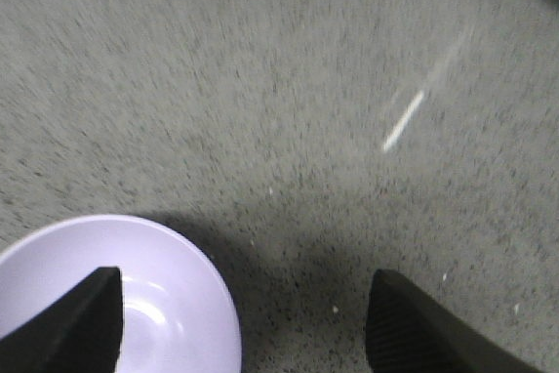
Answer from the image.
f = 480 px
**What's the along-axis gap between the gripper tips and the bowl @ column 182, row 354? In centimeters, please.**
11 cm

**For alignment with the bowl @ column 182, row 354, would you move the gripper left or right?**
left

